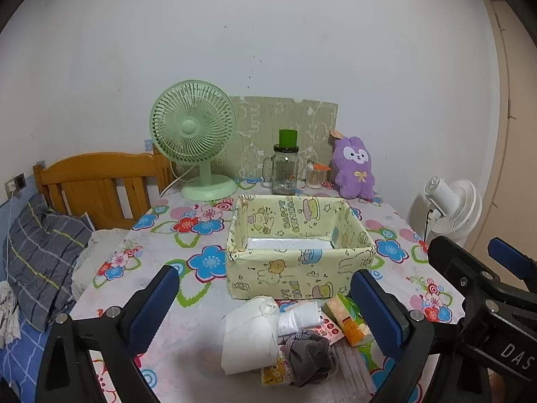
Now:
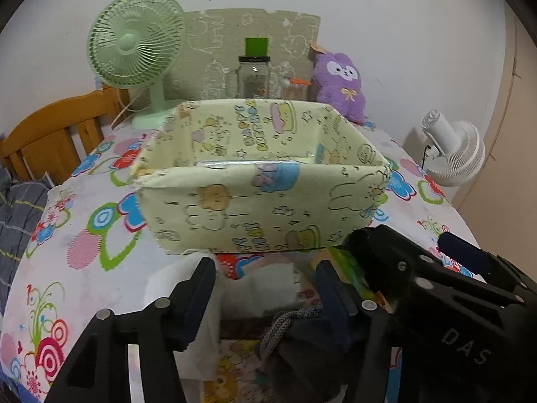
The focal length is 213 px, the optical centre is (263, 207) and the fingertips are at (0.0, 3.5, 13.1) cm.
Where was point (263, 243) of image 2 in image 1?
[298, 293]
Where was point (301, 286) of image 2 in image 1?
[322, 315]
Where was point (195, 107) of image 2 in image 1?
[251, 199]
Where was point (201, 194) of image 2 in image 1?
[270, 264]
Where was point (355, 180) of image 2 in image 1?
[353, 256]
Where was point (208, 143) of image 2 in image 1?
[257, 225]
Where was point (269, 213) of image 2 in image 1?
[304, 275]
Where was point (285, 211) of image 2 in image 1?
[313, 274]
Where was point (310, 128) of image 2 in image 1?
[329, 216]
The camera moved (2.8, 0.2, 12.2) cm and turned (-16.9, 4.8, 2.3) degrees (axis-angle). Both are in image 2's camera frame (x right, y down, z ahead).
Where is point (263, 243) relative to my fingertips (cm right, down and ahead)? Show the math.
Match in image 1: (298, 293)
Lens distortion: too large to triangulate
Depth by eye ≈ 18.3 cm
Right of the camera = (x - centre x) * depth / focal length = (263 - 263) * 18.3 / 213 = 0.0 cm
Down from the camera = (y - centre y) * depth / focal length = (243 - 207) * 18.3 / 213 = 3.1 cm
From the fingertips = (right, down, depth) - fingertips = (0.0, 3.1, 18.3) - (0.0, 3.5, 13.1) = (0.0, -0.4, 5.2) cm
Between the fingers? no
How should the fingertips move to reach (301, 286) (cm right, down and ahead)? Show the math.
Match in image 1: (322, 315)
Lens distortion: too large to triangulate
Depth by eye ≈ 13.1 cm
Right of the camera ≈ 2.4 cm
Down from the camera ≈ 5.2 cm
From the fingertips = (right, down, depth) - fingertips = (2.4, 5.2, 13.1) - (0.0, 3.5, 13.1) = (2.4, 1.7, 0.0) cm
Between the fingers? maybe
